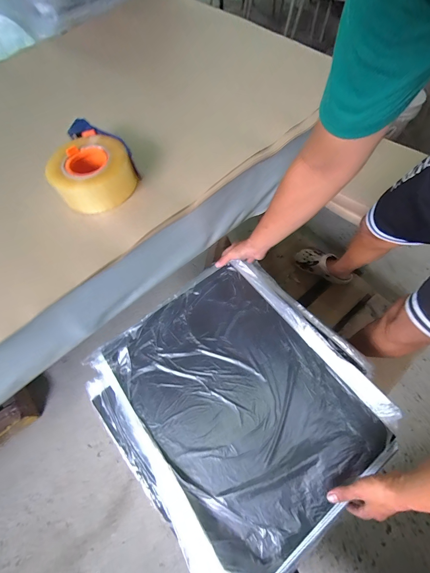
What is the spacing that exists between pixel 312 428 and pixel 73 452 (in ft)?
3.141

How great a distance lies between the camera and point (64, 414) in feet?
3.384

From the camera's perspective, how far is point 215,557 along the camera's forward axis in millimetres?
410

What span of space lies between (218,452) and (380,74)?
57.9 centimetres

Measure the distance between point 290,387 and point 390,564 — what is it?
83.7 centimetres

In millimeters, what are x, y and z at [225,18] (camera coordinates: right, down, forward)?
(50, -1235, 1161)

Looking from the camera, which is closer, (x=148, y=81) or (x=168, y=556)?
(x=168, y=556)

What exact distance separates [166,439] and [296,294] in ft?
2.536

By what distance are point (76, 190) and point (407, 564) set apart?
4.564 ft

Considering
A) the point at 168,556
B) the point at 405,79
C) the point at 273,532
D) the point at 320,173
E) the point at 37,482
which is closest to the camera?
the point at 405,79

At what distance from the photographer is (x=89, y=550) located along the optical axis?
0.846 m

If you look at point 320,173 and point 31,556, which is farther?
point 31,556

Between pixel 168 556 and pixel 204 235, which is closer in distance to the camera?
pixel 204 235

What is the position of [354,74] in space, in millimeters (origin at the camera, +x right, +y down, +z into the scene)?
(127, -193, 229)

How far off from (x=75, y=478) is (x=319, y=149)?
126.4 centimetres

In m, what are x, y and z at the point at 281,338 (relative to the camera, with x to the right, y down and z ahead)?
(0.150, 0.118, 0.571)

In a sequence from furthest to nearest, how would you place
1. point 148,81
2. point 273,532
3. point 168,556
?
point 148,81, point 168,556, point 273,532

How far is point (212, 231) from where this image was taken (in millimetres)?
588

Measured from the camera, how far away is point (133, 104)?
3.743 ft

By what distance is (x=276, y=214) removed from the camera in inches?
17.29

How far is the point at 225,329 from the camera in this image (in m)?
0.588

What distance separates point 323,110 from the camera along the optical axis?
0.263 m

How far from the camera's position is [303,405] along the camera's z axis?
20.20 inches
